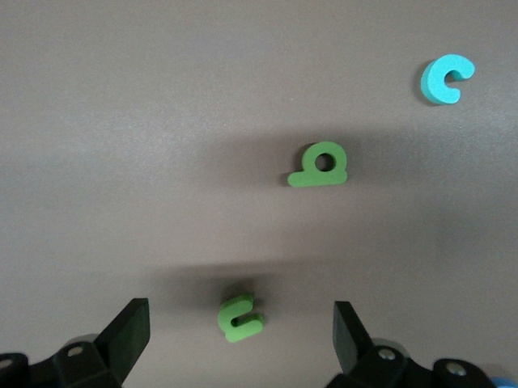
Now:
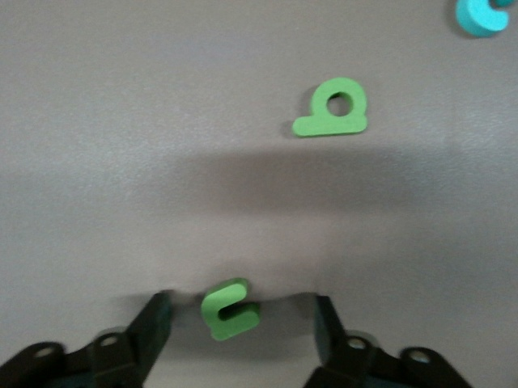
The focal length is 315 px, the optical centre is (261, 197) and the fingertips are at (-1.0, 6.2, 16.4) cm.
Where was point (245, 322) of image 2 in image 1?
[252, 328]
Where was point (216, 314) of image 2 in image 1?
[229, 322]
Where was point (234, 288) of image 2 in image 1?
[242, 303]
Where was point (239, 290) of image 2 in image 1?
[247, 305]
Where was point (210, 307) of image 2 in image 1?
[224, 317]
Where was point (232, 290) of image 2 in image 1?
[241, 305]
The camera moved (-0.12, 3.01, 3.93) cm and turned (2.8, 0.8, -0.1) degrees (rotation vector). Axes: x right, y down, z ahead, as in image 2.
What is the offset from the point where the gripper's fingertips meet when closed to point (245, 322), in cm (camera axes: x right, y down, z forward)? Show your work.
Same point in image 1: (252, 328)
Lens distortion: small
Corrected for the turn = (252, 328) rotated by (-2.8, -0.8, 0.1) degrees = (247, 346)
Disparity in y = 346 - 322 = 24 px
Pixels from centre = 346 - 197 = 149 px
Depth = (focal length * move down - pixels from centre * move ahead) / disparity = (315 * 3.01 - 149 * 3.93) / 24 = (948.15 - 585.57) / 24 = 362.58 / 24 = 15.1 cm
Right of the camera = (x - centre x) * depth / focal length = (245 - 261) * 15.1 / 315 = -0.8 cm
Down from the camera = (y - centre y) * depth / focal length = (322 - 197) * 15.1 / 315 = 6.0 cm
Offset = (right, down, depth) - fingertips = (-0.8, 6.0, 15.1) - (-1.0, 6.2, 16.4) = (0.2, -0.2, -1.3) cm
Between the fingers? yes
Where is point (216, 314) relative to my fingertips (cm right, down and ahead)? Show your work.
Same point in image 1: (229, 322)
Lens distortion: small
Corrected for the turn = (229, 322) rotated by (-2.8, -0.8, 0.1) degrees = (224, 340)
Disparity in y = 340 - 314 = 26 px
Pixels from centre = 340 - 197 = 143 px
Depth = (focal length * move down - pixels from centre * move ahead) / disparity = (315 * 3.01 - 143 * 3.93) / 26 = (948.15 - 561.99) / 26 = 386.16 / 26 = 14.9 cm
Right of the camera = (x - centre x) * depth / focal length = (216 - 261) * 14.9 / 315 = -2.1 cm
Down from the camera = (y - centre y) * depth / focal length = (314 - 197) * 14.9 / 315 = 5.5 cm
Offset = (right, down, depth) - fingertips = (-2.1, 5.5, 14.9) - (-1.0, 6.2, 16.4) = (-1.1, -0.7, -1.5) cm
Between the fingers? yes
